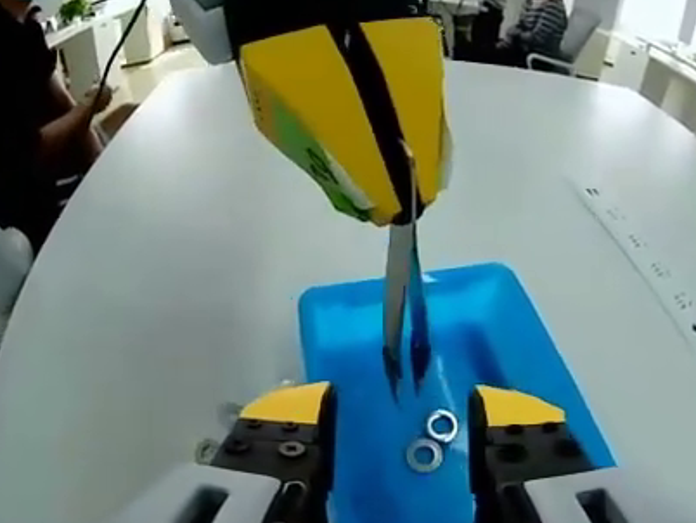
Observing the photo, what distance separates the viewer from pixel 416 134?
73mm

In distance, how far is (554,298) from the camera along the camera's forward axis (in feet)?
0.80

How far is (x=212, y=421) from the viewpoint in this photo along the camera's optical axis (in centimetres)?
18.4

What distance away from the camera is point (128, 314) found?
0.23 metres

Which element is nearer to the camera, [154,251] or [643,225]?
[154,251]

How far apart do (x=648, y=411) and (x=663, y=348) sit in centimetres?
6.3

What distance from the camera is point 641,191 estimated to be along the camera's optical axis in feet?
1.14

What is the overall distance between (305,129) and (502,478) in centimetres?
8.3

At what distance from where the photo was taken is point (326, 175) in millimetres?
77

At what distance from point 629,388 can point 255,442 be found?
9.40 inches

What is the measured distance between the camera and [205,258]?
10.63 inches

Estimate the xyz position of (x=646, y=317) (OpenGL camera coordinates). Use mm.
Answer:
(239, -54, -223)

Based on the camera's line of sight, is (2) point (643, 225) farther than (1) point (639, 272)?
Yes

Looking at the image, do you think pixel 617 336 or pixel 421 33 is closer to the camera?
pixel 421 33

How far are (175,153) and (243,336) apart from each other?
26.7 cm

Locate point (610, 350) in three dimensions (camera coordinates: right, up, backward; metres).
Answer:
(0.183, -0.070, -0.207)

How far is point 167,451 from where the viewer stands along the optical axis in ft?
0.55

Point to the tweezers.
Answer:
[406, 293]
